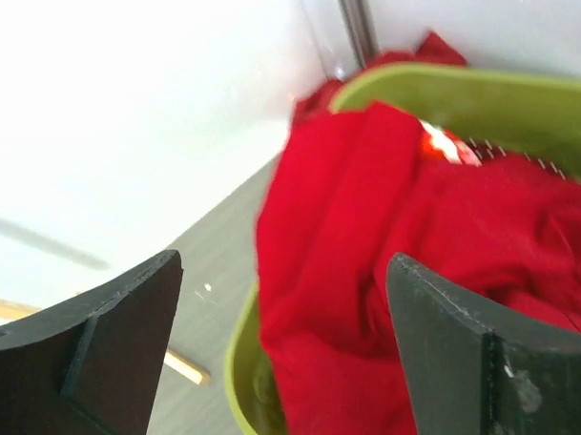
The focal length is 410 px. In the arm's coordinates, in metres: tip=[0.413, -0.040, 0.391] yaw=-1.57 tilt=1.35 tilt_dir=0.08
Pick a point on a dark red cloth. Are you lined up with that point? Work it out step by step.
Dark red cloth: at (522, 235)
Spot straight below the gripper: (378, 344)
Offset right in the picture: about 0.119 m
Offset up in the picture: about 0.075 m
Picture right, in the arm's axes = (cos(yaw), sin(yaw)) = (cos(-1.57), sin(-1.57)) = (0.001, -1.000)
Picture up, in the arm's axes = (-sin(yaw), cos(yaw)) = (1.000, 0.001)
Move = offset right * picture right + offset up * picture up = 0.119 * (0.001, -1.000) + 0.075 * (1.000, 0.001) = (0.075, -0.119) m
New position = tip + move = (0.413, -0.040) + (0.075, -0.119) = (0.488, -0.159) m
Distance to move = sqrt(0.075^2 + (-0.119)^2) = 0.141 m
Lined up (within 0.02 m)? 0.141 >= 0.02, so no
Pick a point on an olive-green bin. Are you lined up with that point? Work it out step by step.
Olive-green bin: at (553, 117)
Spot straight below the gripper: (378, 344)
Offset right in the picture: about 0.179 m
Offset up in the picture: about 0.200 m
Picture right, in the arm's axes = (cos(yaw), sin(yaw)) = (cos(-1.57), sin(-1.57)) = (0.001, -1.000)
Picture up, in the arm's axes = (-sin(yaw), cos(yaw)) = (1.000, 0.001)
Move = offset right * picture right + offset up * picture up = 0.179 * (0.001, -1.000) + 0.200 * (1.000, 0.001) = (0.200, -0.179) m
New position = tip + move = (0.413, -0.040) + (0.200, -0.179) = (0.613, -0.219) m
Distance to move = sqrt(0.200^2 + (-0.179)^2) = 0.268 m
Lined up (within 0.02 m)? 0.268 >= 0.02, so no
